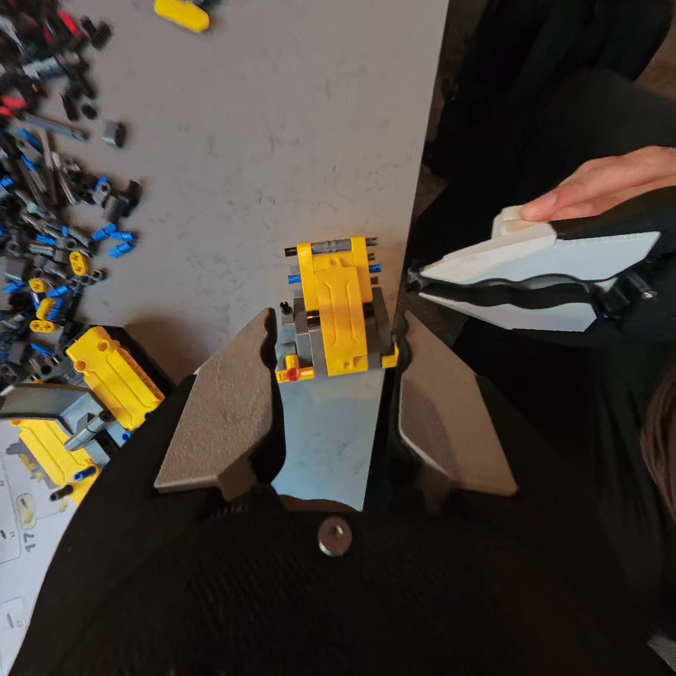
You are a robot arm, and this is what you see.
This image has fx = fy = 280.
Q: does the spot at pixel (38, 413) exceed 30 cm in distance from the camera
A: no
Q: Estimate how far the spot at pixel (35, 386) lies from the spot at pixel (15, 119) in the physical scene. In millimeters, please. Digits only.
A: 201
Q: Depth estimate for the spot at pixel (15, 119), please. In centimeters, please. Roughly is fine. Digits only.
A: 20
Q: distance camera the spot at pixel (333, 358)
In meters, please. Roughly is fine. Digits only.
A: 0.16
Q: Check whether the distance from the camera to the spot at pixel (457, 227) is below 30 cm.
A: no
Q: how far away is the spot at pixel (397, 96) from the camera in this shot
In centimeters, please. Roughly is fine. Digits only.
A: 19
